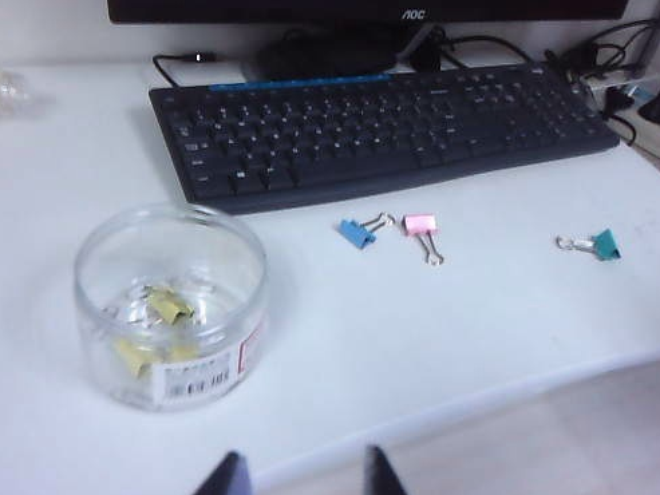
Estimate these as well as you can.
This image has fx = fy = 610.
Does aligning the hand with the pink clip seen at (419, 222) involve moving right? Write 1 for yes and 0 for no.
1
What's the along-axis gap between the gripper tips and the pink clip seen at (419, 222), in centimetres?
Around 35.6 centimetres forward.
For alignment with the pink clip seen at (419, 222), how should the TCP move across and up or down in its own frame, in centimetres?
Move 4.7 centimetres right and 15.2 centimetres down.
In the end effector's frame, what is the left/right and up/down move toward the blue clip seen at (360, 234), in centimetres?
Move 0.1 centimetres right and 15.2 centimetres down.
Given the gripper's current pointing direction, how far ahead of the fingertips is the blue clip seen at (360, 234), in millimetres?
Roughly 336 millimetres ahead of the tips.
